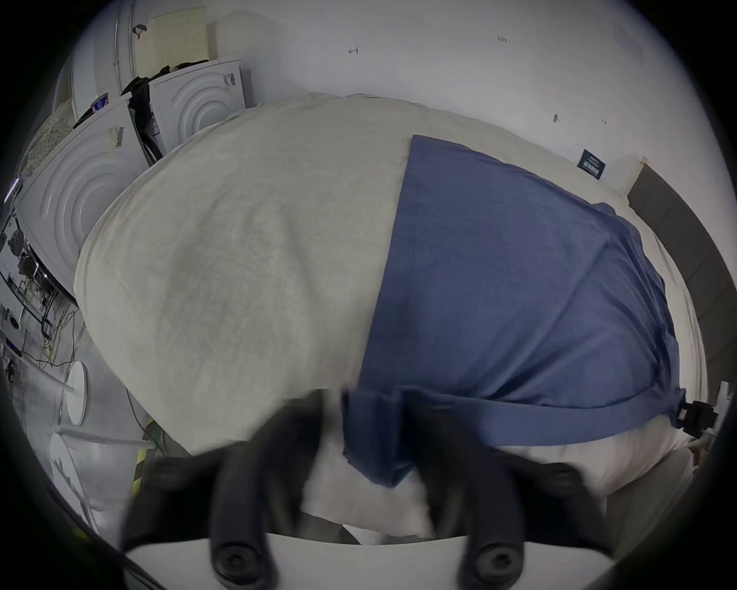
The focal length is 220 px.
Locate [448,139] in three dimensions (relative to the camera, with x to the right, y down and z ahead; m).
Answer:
(0.164, -0.323, 0.356)

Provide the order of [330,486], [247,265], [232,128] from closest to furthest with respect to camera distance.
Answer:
[330,486]
[247,265]
[232,128]

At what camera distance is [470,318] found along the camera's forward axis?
5.72 inches

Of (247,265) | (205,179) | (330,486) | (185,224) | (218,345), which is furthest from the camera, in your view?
(205,179)

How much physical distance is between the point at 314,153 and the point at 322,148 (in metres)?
0.02

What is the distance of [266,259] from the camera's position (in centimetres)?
16.6

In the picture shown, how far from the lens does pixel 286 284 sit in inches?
6.06

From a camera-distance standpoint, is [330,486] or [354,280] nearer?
[330,486]

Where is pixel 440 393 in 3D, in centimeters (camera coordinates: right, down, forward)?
(4.3, 5.8, 11.7)

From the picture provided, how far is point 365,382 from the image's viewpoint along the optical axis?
0.394ft

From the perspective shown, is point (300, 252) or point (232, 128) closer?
point (300, 252)

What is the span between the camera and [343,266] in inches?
6.48

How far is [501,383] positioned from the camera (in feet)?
0.39

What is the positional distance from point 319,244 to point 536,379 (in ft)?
0.65

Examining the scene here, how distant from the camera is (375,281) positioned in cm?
15.9

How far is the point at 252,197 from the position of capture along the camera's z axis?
0.22 m

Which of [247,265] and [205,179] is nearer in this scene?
[247,265]

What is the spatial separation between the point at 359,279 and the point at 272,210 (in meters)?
0.13

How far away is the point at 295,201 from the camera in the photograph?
209 millimetres

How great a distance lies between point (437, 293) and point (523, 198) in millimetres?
249

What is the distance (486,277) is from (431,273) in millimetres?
50

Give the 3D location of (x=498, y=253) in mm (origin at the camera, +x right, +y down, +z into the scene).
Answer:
(122, -40, 182)

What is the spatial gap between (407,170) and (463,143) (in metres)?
0.24
